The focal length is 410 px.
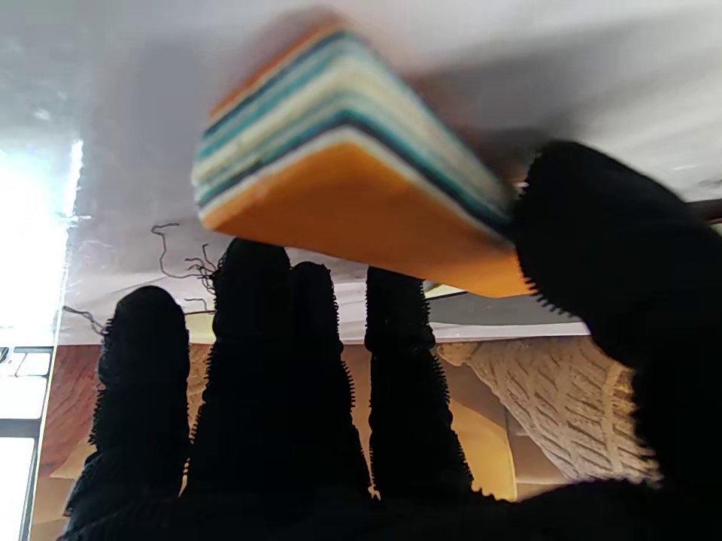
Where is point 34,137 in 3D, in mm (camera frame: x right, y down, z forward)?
(-54, -22, 62)

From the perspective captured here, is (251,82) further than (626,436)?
No

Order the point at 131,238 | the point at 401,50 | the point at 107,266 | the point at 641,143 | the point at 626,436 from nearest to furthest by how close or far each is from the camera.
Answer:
the point at 401,50 → the point at 641,143 → the point at 131,238 → the point at 107,266 → the point at 626,436

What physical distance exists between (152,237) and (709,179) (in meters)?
0.130

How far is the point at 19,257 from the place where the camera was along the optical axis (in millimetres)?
118

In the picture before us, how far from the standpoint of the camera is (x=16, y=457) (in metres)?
2.666

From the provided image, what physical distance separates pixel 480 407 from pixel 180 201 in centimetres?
45.6

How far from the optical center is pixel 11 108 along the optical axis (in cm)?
5.5

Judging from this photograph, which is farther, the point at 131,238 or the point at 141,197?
the point at 131,238

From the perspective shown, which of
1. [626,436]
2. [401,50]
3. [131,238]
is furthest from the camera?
[626,436]

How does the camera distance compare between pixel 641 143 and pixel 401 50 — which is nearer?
pixel 401 50

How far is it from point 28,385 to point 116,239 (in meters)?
3.818

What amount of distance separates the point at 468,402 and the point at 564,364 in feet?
0.365

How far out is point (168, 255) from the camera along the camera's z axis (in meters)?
0.123

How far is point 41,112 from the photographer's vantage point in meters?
0.056

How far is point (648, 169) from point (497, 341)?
0.435m

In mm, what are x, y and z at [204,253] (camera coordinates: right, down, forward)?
(-49, -5, 123)

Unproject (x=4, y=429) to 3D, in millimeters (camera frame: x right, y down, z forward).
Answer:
(-2631, 1179, 2721)

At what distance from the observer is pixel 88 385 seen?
0.486 metres

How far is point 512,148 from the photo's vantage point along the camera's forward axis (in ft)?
0.251

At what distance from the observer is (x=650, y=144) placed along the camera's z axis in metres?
0.078

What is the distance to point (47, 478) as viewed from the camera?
44.5 centimetres

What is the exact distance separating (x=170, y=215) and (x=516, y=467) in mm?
471
